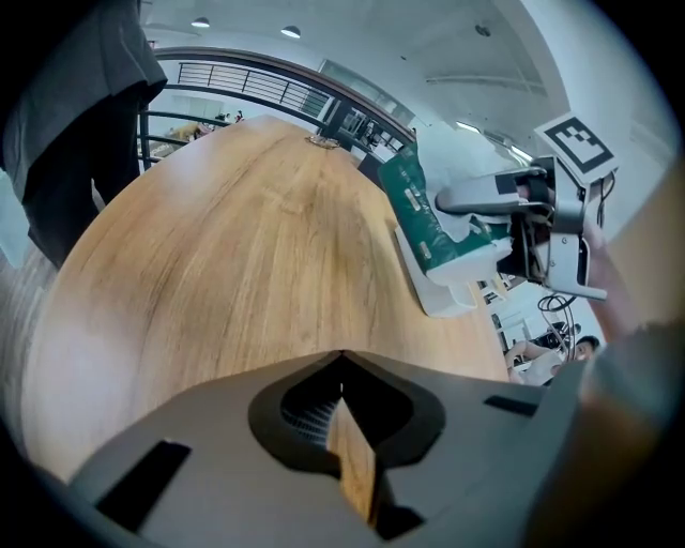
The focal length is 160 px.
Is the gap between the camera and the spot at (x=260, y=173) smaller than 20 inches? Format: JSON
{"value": true}
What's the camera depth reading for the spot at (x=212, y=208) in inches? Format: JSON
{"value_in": 6}
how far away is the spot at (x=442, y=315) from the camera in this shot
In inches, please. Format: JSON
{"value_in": 10}
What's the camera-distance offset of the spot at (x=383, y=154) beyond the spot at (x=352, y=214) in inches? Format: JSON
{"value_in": 6}
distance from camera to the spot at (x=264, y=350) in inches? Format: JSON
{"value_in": 5}
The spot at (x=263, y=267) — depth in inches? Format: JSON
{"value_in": 6}
